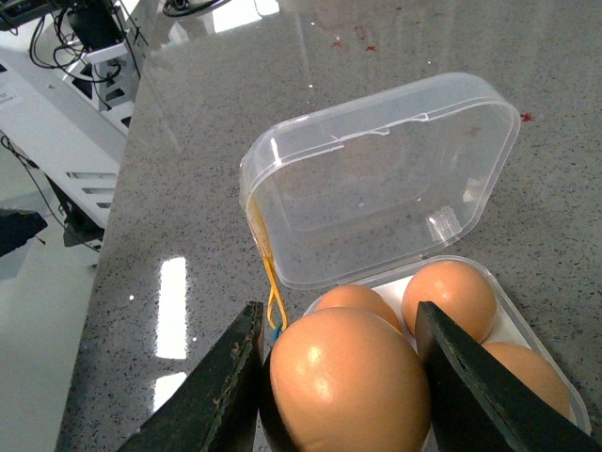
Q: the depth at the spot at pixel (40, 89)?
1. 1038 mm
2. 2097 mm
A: 1
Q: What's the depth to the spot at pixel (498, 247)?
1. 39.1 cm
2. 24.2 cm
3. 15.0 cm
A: 2
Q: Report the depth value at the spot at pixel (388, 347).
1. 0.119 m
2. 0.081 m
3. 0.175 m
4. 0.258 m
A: 2
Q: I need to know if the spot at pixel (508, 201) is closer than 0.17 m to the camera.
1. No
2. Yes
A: 1
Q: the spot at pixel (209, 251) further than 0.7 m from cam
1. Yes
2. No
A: 2
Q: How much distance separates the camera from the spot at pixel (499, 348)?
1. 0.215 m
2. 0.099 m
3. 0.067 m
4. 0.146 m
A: 4
